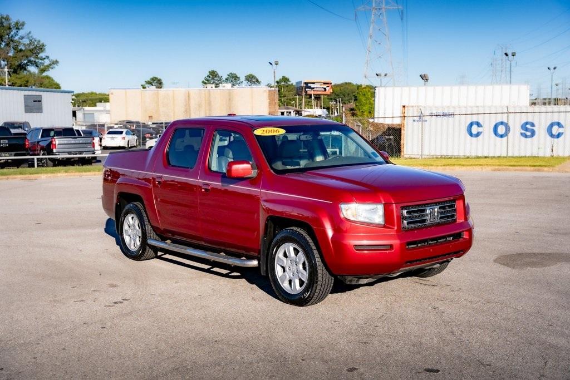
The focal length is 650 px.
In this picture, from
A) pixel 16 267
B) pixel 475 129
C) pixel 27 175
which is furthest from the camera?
pixel 475 129

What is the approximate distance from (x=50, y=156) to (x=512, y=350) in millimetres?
23028

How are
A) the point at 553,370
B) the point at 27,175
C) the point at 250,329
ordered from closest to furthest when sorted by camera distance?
the point at 553,370
the point at 250,329
the point at 27,175

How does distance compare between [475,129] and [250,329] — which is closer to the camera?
[250,329]

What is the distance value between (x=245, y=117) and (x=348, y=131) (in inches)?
50.4

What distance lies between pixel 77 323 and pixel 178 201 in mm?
2189

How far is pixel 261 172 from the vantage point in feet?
22.1

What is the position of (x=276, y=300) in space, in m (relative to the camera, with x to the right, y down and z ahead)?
(-0.08, 1.14, 6.67)

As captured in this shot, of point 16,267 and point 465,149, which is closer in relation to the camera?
point 16,267

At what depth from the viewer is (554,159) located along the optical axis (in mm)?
24750

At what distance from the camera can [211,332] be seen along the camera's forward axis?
566cm

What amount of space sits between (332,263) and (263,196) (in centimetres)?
112

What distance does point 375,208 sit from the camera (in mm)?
5965

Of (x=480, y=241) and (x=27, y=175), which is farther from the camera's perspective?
(x=27, y=175)

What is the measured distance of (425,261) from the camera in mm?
6203

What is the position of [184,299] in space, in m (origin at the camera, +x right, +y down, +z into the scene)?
(-1.05, 1.14, 6.77)

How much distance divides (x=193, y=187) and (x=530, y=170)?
1724cm

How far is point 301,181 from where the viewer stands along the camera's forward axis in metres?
6.34

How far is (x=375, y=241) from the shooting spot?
5.88 m

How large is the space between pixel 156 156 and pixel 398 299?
3668mm

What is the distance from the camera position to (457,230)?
21.0ft

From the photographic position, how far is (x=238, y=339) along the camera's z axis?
5.48m

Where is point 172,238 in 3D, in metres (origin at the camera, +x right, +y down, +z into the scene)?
(-1.43, 0.62, 8.18)
